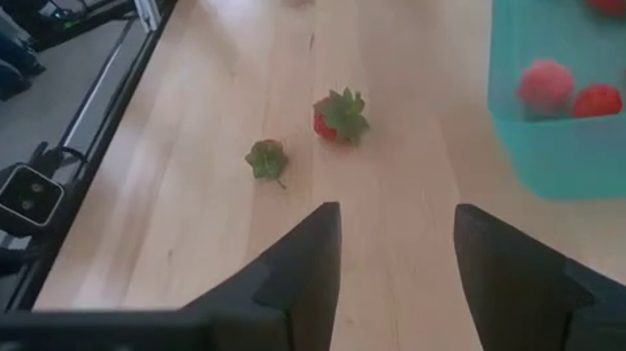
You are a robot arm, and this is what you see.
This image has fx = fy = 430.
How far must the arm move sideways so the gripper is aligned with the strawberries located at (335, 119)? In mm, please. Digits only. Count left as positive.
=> 30
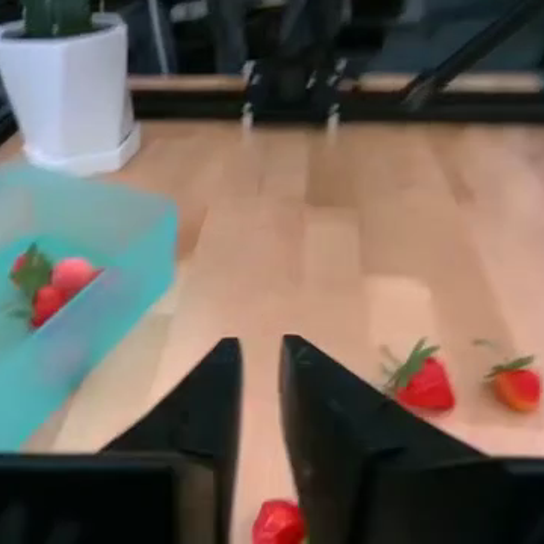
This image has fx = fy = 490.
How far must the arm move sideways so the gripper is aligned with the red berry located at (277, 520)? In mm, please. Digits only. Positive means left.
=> -17
